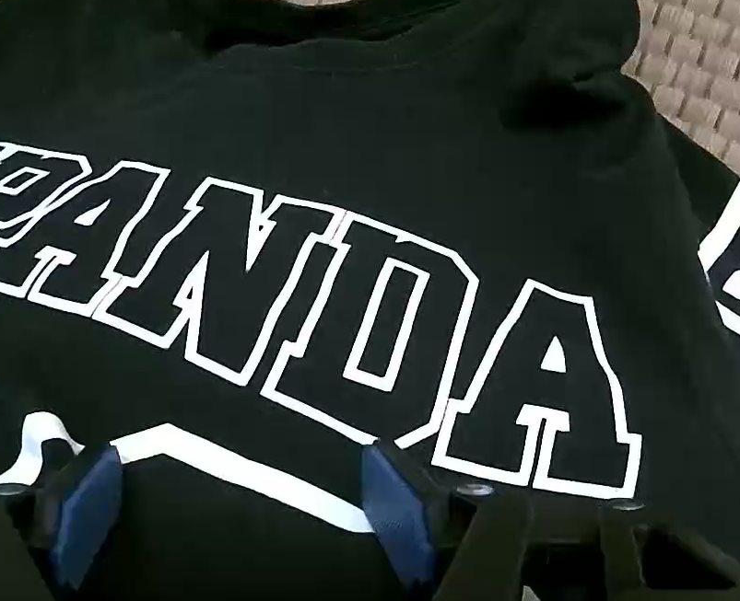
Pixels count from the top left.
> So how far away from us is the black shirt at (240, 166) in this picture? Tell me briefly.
Along the camera's viewing axis, the black shirt at (240, 166) is 0.217 m out.
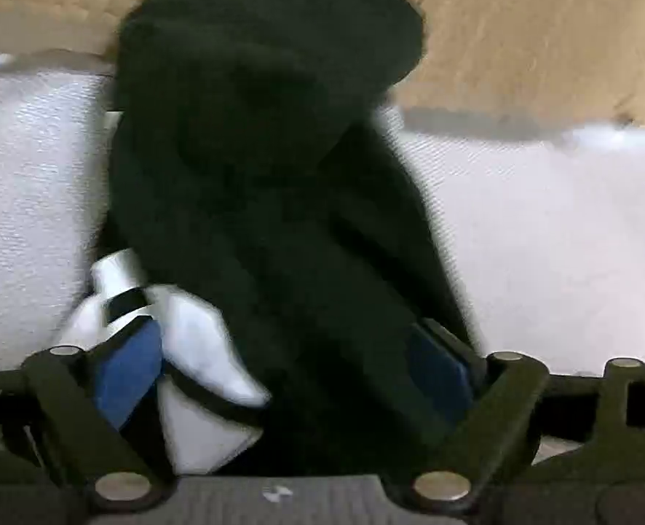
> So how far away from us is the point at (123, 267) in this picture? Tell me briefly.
Along the camera's viewing axis, the point at (123, 267) is 0.180 m out.
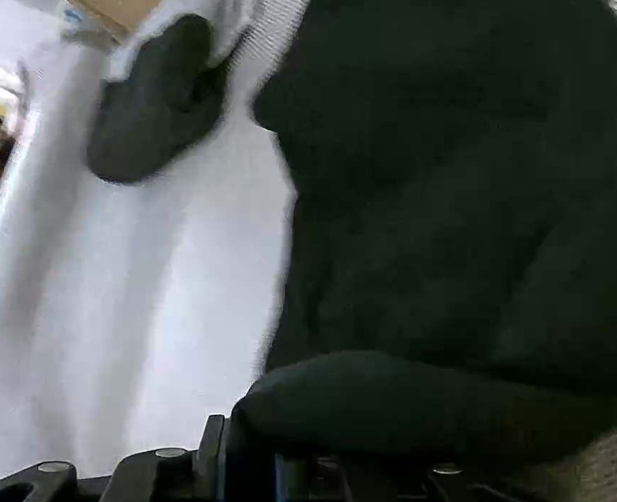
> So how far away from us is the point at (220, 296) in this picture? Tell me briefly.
Along the camera's viewing axis, the point at (220, 296) is 0.394 m out.
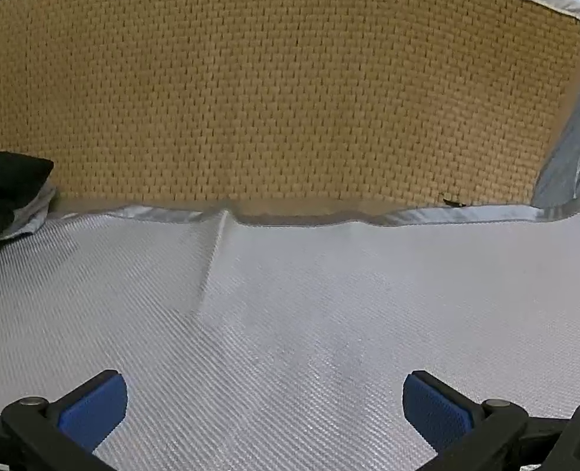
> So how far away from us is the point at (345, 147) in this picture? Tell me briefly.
Along the camera's viewing axis, the point at (345, 147) is 0.591 m out.
